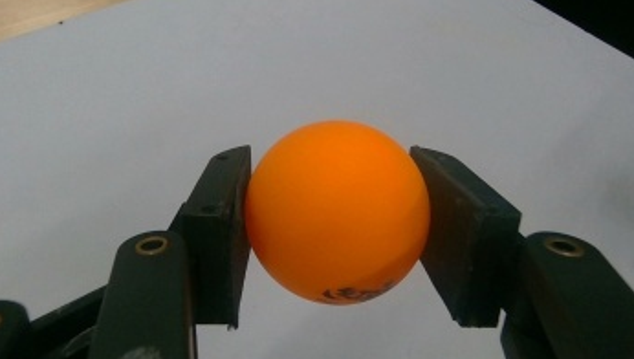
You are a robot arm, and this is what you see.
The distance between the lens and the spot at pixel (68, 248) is 185 millimeters.
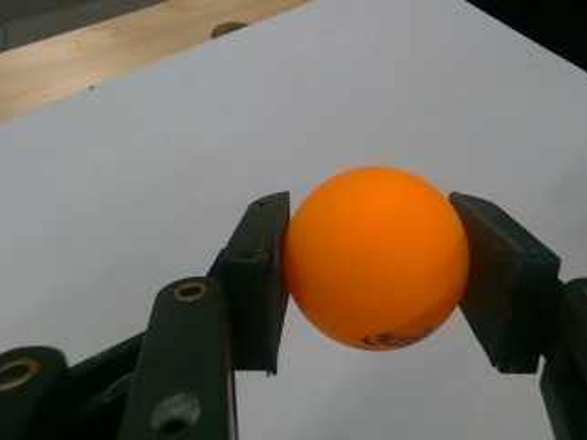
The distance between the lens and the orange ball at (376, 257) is 78 millimeters.
